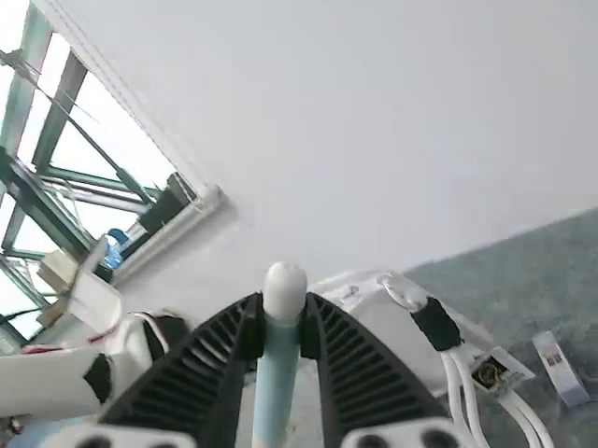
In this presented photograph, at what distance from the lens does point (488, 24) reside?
39.7 centimetres

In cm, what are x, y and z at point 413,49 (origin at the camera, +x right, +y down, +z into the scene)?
(11.3, -18.5, 44.8)

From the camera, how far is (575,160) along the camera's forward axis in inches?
16.81

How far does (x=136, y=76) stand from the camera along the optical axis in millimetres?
686

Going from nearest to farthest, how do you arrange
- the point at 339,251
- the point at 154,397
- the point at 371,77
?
the point at 154,397 < the point at 371,77 < the point at 339,251

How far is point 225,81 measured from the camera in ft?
1.994

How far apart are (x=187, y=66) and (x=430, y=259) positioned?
0.450 m

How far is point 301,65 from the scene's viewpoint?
0.534m

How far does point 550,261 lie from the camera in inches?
16.22

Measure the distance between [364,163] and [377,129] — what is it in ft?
0.181

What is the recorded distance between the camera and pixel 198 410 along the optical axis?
0.270 feet

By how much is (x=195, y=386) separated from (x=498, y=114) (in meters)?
0.440

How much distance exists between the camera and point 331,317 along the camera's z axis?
0.378 feet

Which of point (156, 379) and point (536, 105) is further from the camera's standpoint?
point (536, 105)

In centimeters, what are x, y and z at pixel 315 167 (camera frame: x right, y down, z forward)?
(1.2, -8.3, 61.4)

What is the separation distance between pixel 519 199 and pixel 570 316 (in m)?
0.169

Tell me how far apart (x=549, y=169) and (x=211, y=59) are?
0.455m

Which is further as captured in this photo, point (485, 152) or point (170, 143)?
point (170, 143)

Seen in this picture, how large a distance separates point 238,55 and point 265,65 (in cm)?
4.4

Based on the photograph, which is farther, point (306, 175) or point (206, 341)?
point (306, 175)

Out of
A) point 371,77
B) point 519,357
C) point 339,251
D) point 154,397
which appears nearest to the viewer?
point 154,397

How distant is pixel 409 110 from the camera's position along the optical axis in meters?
0.489

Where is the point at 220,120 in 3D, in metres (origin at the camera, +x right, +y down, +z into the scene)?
(-0.134, -0.161, 0.657)
